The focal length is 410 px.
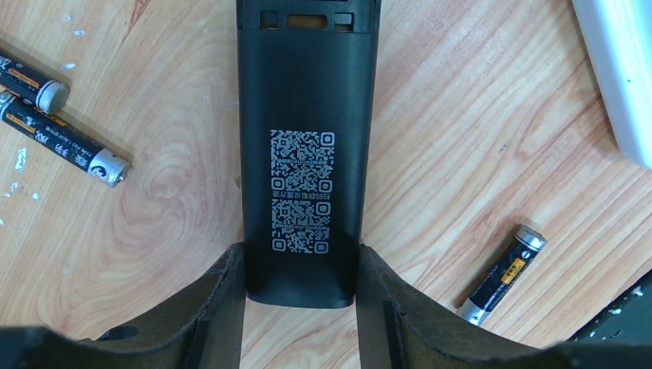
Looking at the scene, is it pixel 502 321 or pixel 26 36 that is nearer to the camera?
pixel 26 36

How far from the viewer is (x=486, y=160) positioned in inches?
5.60

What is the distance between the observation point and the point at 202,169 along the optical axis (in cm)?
13.9

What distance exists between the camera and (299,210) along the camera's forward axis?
126 millimetres

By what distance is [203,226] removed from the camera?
146 mm

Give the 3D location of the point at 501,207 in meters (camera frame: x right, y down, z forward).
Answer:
(0.062, 0.008, 0.148)

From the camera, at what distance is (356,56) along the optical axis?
0.11 meters

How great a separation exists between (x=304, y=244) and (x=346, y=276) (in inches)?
0.75

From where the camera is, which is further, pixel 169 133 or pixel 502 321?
pixel 502 321

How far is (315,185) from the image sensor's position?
12.4 centimetres

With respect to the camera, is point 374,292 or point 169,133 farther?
point 169,133

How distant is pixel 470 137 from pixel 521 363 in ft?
0.35

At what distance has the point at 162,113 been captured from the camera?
0.13 meters

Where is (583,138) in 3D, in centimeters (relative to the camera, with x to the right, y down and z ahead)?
(8.6, -1.5, 14.1)

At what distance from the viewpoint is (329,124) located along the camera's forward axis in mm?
118

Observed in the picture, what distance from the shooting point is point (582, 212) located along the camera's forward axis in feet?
0.49

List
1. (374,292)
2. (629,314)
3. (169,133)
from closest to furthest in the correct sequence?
(374,292) < (169,133) < (629,314)

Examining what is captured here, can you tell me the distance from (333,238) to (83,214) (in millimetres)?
90

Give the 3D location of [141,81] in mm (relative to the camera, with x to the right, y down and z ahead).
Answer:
(-58, -33, 128)

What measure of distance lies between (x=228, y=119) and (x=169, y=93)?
0.79 inches

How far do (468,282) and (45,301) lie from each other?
0.544 ft

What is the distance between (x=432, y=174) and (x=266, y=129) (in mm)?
60

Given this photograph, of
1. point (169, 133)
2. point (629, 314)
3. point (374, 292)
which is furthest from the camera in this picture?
point (629, 314)
